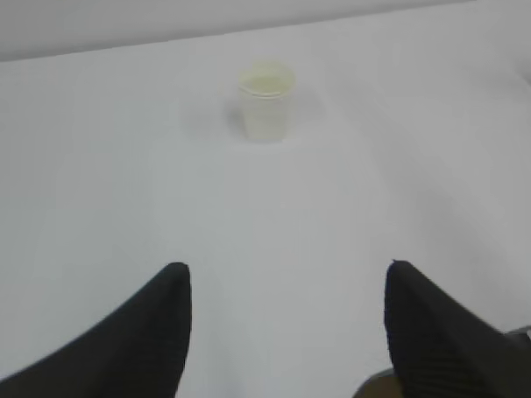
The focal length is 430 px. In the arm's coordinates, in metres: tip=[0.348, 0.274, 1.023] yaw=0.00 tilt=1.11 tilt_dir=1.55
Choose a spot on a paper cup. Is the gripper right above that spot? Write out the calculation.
Paper cup: pixel (265, 101)
Going straight down, the gripper lands: below the picture
Gap right in the picture ≈ -0.014 m
Gap up in the picture ≈ 0.333 m
Picture right, in the arm's axes = (cos(yaw), sin(yaw)) = (cos(0.00), sin(0.00)) = (1.000, 0.000)
Picture up, in the arm's axes = (-sin(yaw), cos(yaw)) = (0.000, 1.000)
Move = gap right · picture right + gap up · picture up = -0.014 · (1.000, 0.000) + 0.333 · (0.000, 1.000) = (-0.014, 0.333) m
Goal = tip + move = (0.348, 0.274) + (-0.014, 0.333) = (0.334, 0.607) m
Distance to move = √((-0.014)² + 0.333²) = 0.333 m
Lined up (within 0.02 m)? 0.333 ≥ 0.02, so no
